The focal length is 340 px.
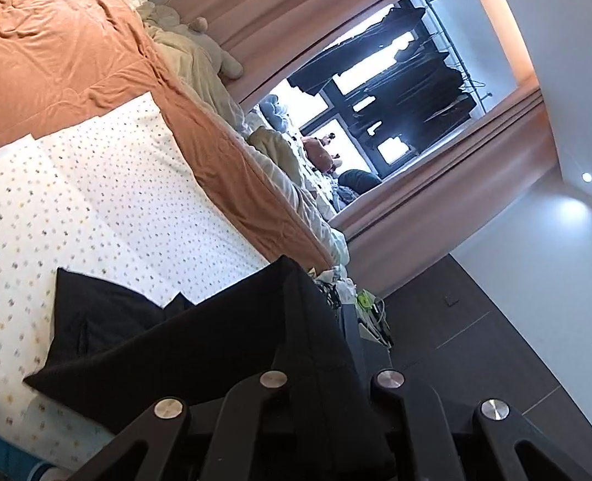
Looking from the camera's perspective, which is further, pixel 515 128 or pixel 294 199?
pixel 515 128

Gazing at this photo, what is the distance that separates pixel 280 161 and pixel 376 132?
1.262 metres

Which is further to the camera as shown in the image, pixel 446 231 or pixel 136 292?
pixel 446 231

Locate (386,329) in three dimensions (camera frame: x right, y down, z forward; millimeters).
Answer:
(546, 555, 1991)

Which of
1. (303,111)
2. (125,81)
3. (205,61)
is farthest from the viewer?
(303,111)

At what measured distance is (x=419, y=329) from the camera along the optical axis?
2.076m

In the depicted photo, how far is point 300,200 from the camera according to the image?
1324 millimetres

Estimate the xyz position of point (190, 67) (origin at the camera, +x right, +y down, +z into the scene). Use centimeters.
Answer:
(-39.6, -61.8, 107.6)

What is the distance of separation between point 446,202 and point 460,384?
3.781 ft

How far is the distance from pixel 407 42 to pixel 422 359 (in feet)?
7.356

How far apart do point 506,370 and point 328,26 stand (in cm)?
207.3

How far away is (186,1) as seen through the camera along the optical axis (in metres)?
1.366

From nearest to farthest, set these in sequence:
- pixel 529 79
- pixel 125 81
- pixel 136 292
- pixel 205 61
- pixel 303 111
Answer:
pixel 136 292, pixel 125 81, pixel 205 61, pixel 529 79, pixel 303 111

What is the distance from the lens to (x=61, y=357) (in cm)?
28.6

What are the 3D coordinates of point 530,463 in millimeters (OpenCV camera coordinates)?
(49, 50, 48)

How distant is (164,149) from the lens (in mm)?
872

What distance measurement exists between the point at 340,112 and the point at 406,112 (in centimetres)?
57.9

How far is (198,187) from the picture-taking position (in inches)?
38.30

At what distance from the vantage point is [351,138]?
8.789ft

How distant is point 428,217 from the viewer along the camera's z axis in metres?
2.086

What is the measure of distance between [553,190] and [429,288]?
48.90 inches

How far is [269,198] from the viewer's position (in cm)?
116.1

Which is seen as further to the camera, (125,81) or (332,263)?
(332,263)
